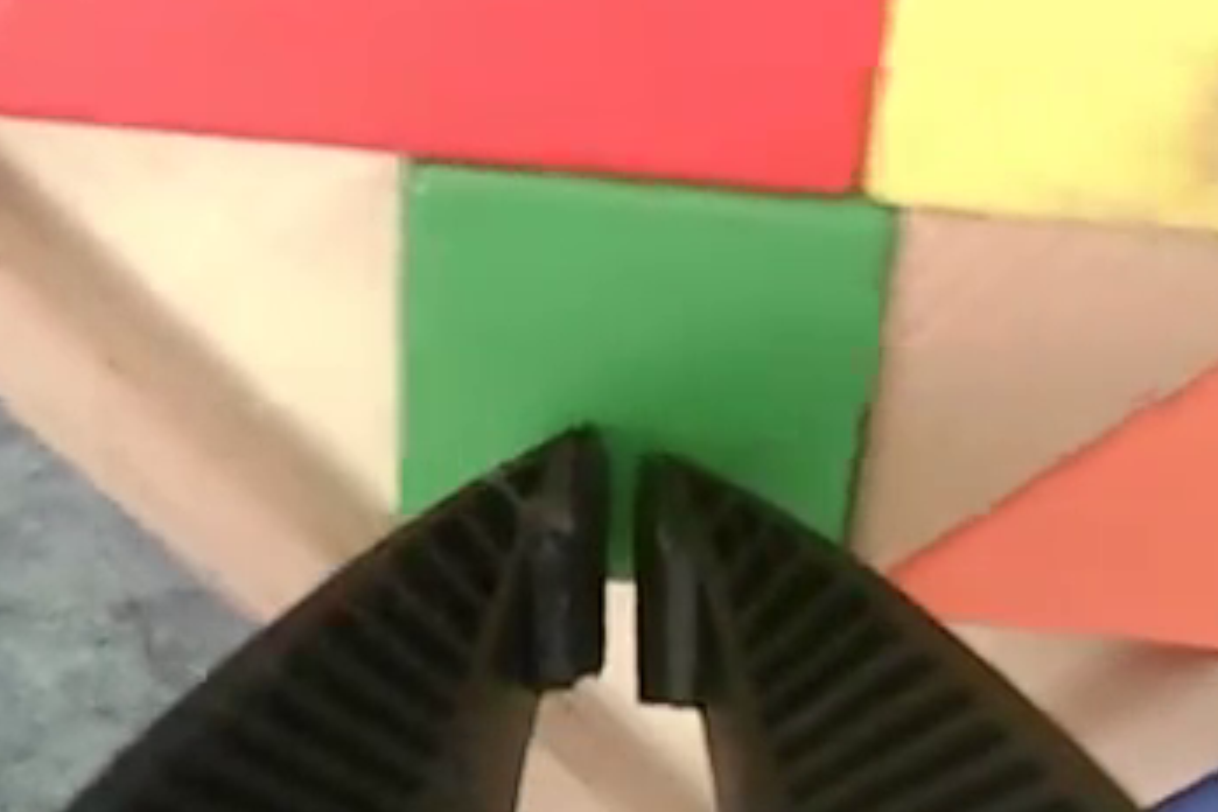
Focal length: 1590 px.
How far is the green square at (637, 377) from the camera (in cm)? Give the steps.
Actual size ≈ 3.5 cm
Edges: (400, 358), (871, 397)
Size in pixels = √((871 - 400)² + (397 - 358)²) = 473 px
Depth = focal length × actual size / size in pixels = 1590 × 3.5 / 473 = 11.8 cm
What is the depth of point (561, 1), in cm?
10.6
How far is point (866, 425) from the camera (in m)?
0.122
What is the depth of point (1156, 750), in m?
0.135
